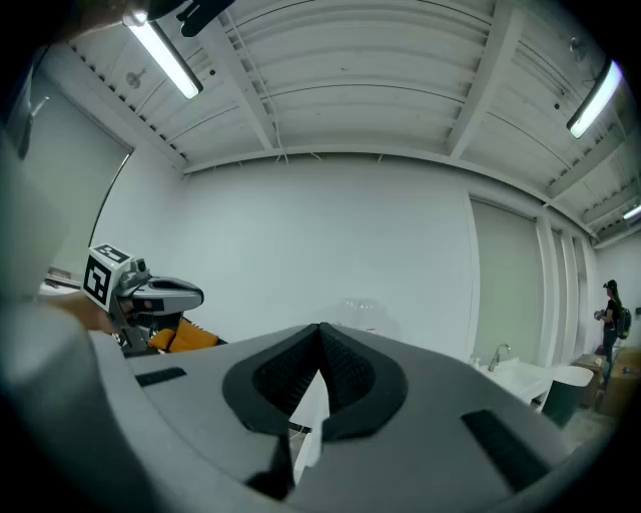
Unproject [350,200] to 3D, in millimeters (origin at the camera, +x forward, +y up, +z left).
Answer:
(1347, 494, -263)

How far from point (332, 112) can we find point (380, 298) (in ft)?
5.669

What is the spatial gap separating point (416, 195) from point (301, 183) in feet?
3.739

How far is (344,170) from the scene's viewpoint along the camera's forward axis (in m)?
1.452

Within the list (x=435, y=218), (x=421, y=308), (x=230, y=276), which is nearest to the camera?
(x=421, y=308)

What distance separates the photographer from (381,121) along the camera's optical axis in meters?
1.126

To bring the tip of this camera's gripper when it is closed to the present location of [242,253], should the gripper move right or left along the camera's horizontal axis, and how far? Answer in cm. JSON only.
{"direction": "left", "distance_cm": 77.2}

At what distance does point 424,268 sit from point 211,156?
298.4 cm

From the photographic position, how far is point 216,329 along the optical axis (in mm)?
1247

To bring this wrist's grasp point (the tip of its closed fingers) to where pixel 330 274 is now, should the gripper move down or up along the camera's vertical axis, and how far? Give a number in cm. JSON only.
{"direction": "down", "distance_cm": 10.6}

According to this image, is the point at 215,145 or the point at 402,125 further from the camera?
the point at 215,145

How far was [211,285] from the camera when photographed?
138.3 centimetres

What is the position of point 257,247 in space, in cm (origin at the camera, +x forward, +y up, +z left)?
(138.9, 6.0, 61.0)

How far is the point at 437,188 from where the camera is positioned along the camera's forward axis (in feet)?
4.013

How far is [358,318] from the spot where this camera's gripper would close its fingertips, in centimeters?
83.1

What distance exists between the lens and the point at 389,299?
3.517 ft

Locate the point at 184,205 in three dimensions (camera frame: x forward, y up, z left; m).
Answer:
(1.850, 0.762, 2.153)

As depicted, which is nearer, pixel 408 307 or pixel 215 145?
pixel 408 307

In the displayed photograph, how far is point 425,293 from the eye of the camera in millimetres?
1028

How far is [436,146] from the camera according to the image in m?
1.125

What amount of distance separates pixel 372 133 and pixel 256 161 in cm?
145.1

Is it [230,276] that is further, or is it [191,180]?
[191,180]

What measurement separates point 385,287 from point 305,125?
1.736m

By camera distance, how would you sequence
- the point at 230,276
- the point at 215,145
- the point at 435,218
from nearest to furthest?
the point at 435,218 → the point at 230,276 → the point at 215,145

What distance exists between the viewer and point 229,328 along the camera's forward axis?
1228mm

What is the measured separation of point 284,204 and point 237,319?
1191mm

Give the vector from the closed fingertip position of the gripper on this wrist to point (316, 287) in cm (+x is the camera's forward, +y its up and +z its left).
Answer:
(108.9, -21.0, 3.0)
